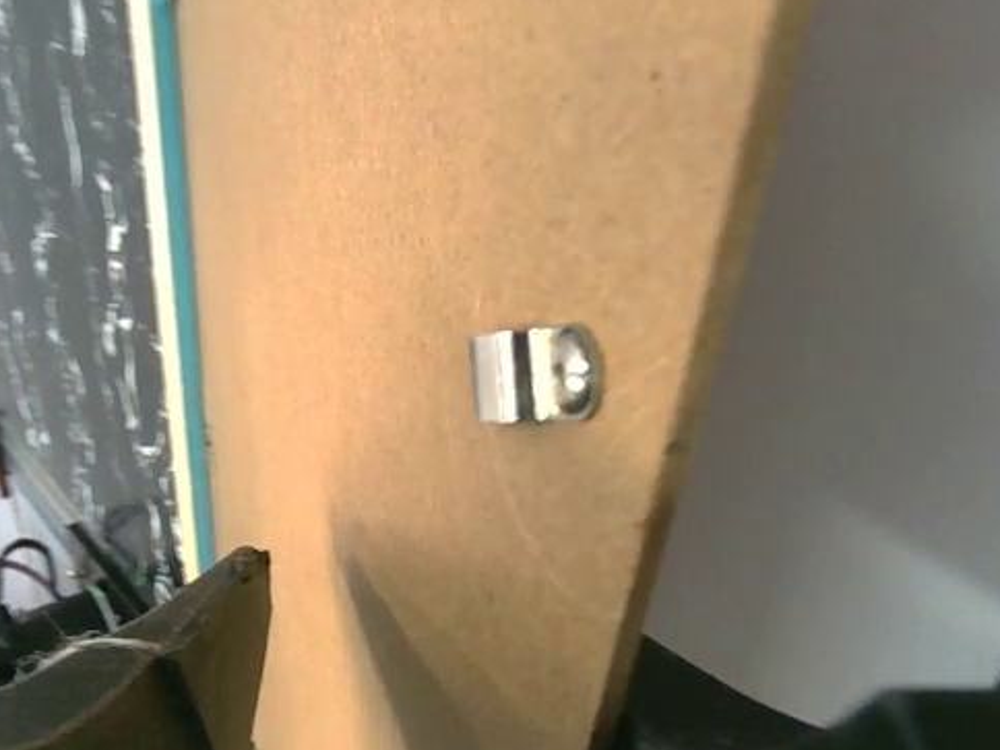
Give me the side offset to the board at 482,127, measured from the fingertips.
right by 1.3 cm
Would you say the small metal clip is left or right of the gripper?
right
